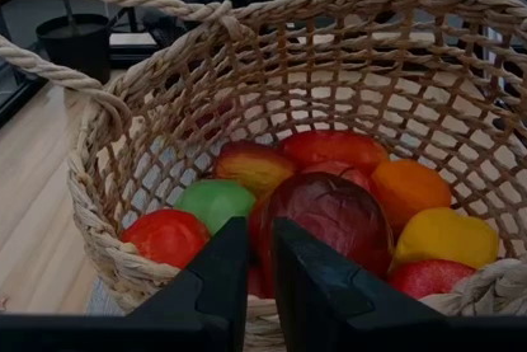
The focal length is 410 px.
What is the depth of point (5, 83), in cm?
308.1
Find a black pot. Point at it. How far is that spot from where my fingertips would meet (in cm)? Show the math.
Where the fingertips would meet: pixel (266, 241), depth ≈ 11.0 cm
Black pot: pixel (79, 51), depth ≈ 65.5 cm
Forward = object depth - fingertip depth = 65.5 - 11.0 = 54.5 cm
Right of the fingertips ≈ -24.8 cm
Down from the fingertips ≈ -20.7 cm
Straight-line distance = √(forward² + right² + down²) = √(54.5² + (-24.8)² + (-20.7)²) = 63.4 cm
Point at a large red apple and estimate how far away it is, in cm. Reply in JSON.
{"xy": [426, 277], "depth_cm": 23.1}
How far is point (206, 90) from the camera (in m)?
0.33
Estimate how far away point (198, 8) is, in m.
0.28
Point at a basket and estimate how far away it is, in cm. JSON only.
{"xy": [506, 115], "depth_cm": 27.8}
